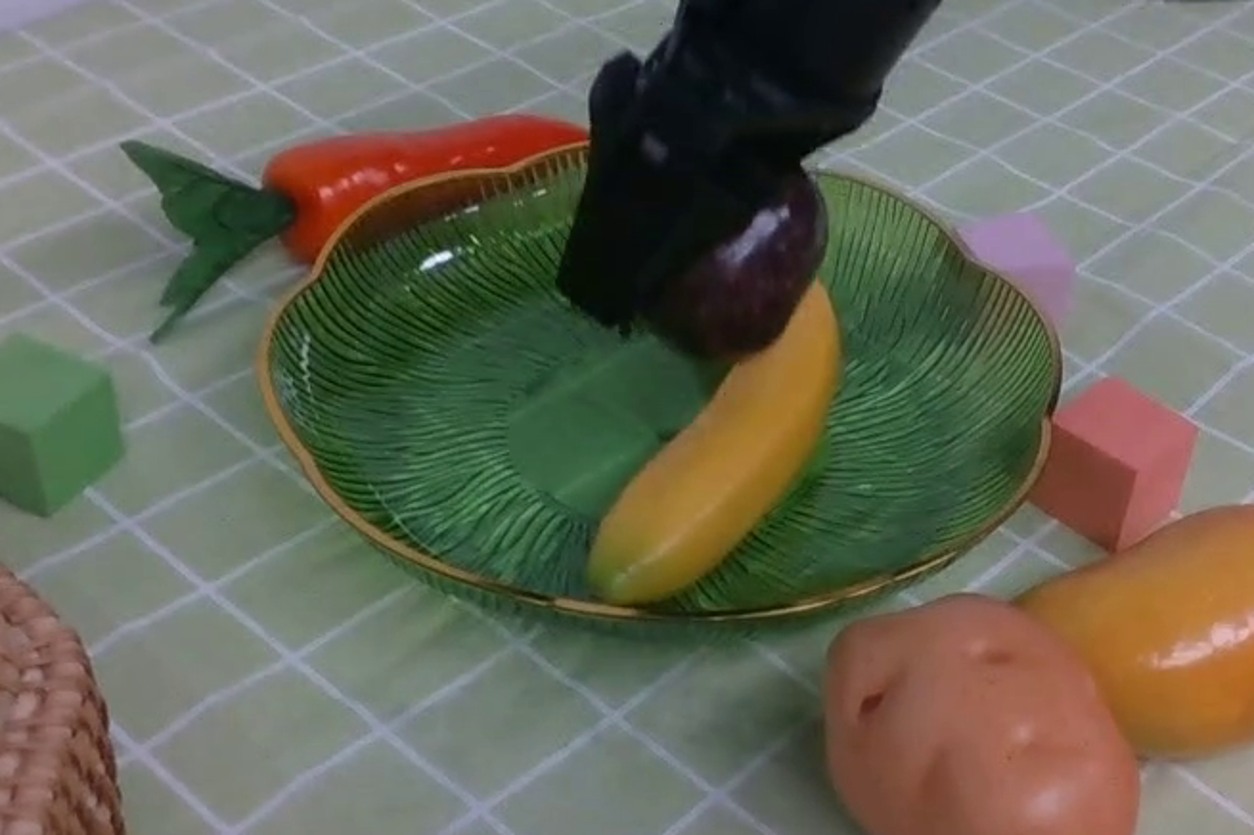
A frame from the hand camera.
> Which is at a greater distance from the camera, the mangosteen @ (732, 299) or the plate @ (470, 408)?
the plate
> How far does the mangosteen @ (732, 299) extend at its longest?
56 mm
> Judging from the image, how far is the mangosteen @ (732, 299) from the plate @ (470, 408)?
124 mm
